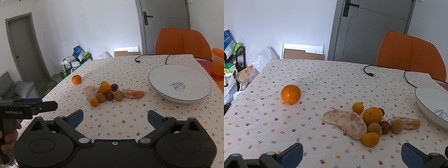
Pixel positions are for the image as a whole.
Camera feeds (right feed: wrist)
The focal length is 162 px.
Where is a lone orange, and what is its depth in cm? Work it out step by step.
Pixel: (291, 94)
Opposite edges: (291, 84), (291, 105)
Apparent span = 105 - 84 = 21 px
True span ≈ 4.3 cm
Distance from the camera = focal length * true span / apparent span = 162 * 4.3 / 21 = 33.2 cm
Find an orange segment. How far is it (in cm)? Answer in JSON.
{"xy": [411, 123], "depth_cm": 31.9}
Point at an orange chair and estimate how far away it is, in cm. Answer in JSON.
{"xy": [411, 57], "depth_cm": 88.0}
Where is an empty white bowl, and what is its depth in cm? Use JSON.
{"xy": [444, 111], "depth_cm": 42.7}
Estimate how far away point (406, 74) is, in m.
0.646
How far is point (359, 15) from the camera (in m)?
1.547
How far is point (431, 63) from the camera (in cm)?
87.6
